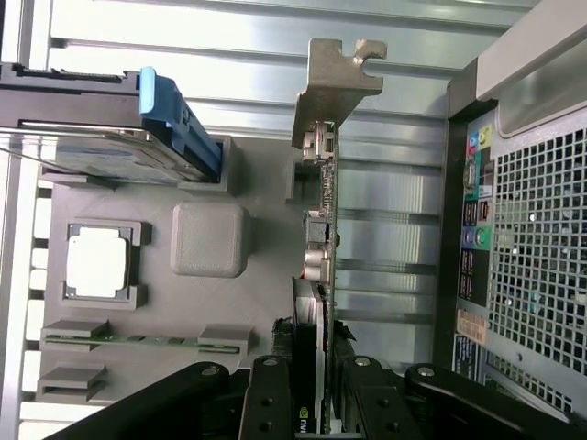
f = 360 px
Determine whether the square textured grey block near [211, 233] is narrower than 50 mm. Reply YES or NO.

YES.

